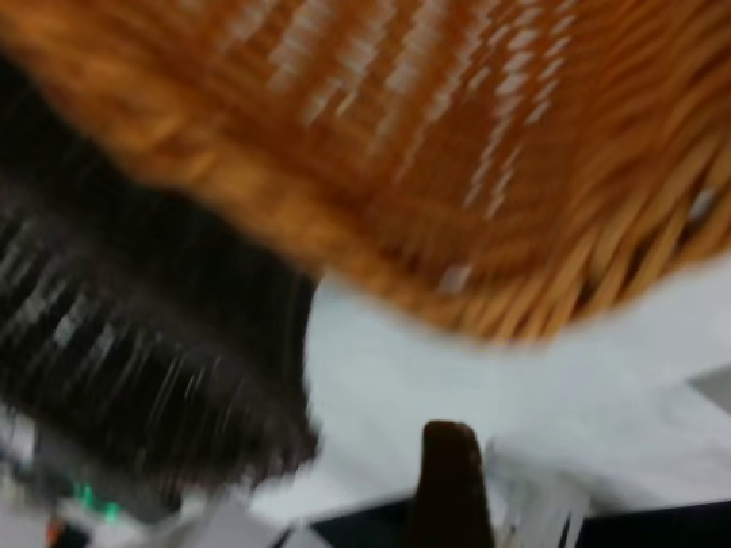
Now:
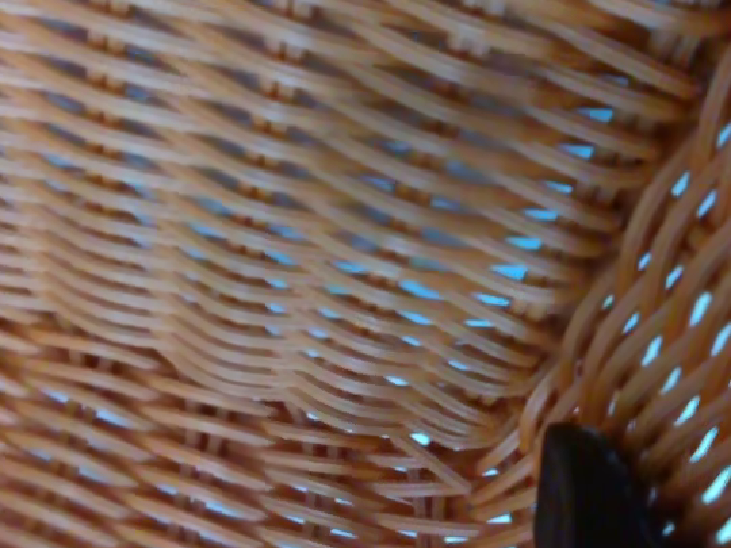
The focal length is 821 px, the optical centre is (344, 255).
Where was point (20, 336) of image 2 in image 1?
out of view
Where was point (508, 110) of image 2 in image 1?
out of view
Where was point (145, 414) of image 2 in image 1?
out of view
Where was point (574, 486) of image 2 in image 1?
on the gripper
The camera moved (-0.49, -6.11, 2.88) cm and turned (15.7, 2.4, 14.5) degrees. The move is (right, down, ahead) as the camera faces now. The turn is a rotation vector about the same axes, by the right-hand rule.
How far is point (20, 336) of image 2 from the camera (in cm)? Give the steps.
Match in image 1: out of view, so can't triangulate
Depth ≈ 18.5 cm
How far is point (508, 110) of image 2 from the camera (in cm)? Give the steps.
Match in image 1: out of view, so can't triangulate
Depth ≈ 13.2 cm
